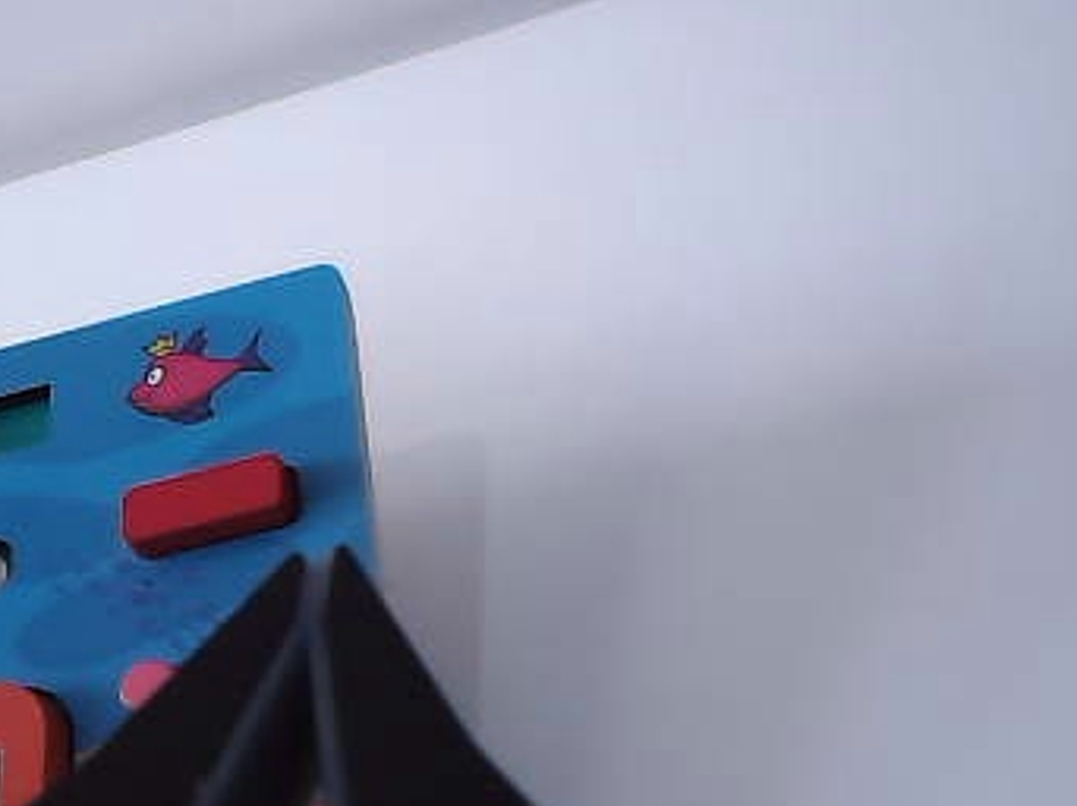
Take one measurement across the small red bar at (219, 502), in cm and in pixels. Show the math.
Real size ≈ 3.4 cm
Edges: (120, 529), (297, 482)
Size in the image = sqrt((297 - 120)^2 + (529 - 482)^2) = 183 px
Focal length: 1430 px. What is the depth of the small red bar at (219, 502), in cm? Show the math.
Distance from the camera = focal length * real size / size in the image = 1430 * 3.4 / 183 = 26.6 cm
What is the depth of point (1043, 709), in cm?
24.6
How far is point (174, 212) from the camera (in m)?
0.530
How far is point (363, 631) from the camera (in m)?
0.118
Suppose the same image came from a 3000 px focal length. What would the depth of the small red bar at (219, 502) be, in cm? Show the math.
Distance from the camera = focal length * real size / size in the image = 3000 * 3.4 / 183 = 55.7 cm
